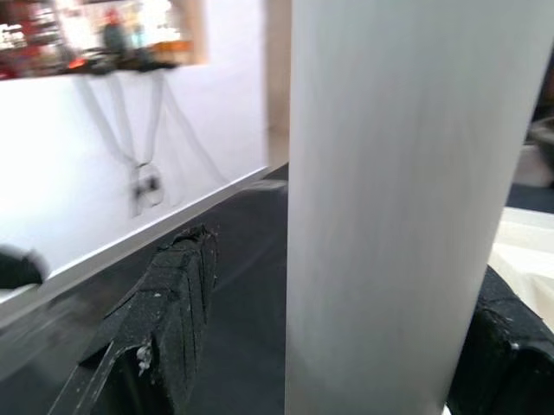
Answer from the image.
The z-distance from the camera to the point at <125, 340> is six centimetres.
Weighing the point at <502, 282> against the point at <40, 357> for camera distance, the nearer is the point at <502, 282>.
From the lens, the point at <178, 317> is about seven centimetres away.
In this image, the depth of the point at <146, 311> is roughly six centimetres.
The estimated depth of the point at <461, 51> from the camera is five centimetres.
